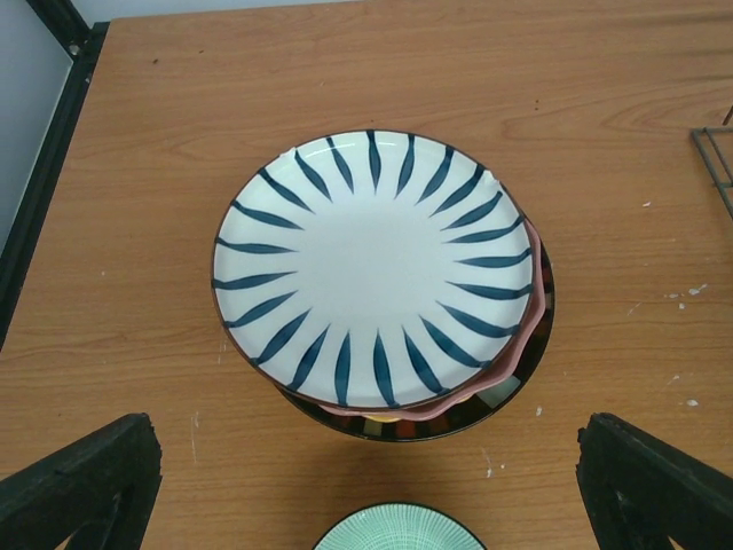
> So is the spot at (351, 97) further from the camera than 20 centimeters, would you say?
Yes
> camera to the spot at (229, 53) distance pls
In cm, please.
47 centimeters
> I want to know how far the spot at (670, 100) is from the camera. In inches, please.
16 inches
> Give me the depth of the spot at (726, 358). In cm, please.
31 centimeters
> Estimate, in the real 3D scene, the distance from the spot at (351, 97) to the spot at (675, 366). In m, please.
0.35 meters
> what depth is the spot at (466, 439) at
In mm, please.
301 millimeters
